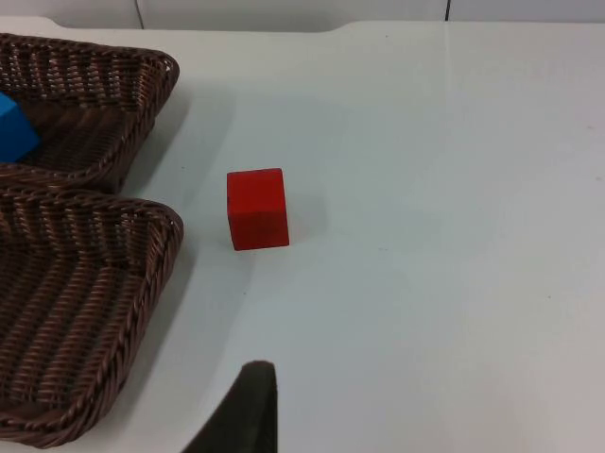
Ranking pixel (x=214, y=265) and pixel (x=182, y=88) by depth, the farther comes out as pixel (x=182, y=88).
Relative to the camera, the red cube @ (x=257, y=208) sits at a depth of 46 cm.
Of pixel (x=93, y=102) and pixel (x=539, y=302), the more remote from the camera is pixel (x=93, y=102).
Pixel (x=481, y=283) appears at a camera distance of 46 cm.
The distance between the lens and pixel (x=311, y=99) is 63 cm.
